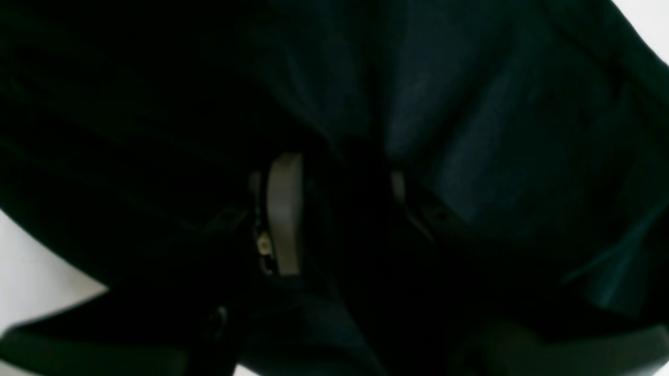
### Depth reading at pixel (423, 85) (cm)?
10.2 cm.

### Estimate depth: pixel (432, 117). Report lengths in cm.
10.5 cm.

### Can you tell how far pixel (475, 101) is from the camera (cm)?
10.5 cm.

### How far does pixel (288, 70) lie from the point of view of this shot (cm)?
10.4 cm.

### Could you estimate how far pixel (496, 149) is from the camera (cm)?
11.0 cm.

### Is pixel (404, 39) out past 7.1 cm from the camera? Return a boolean.
True

### What's the depth of pixel (428, 90) in this frame (cm)?
10.3 cm.

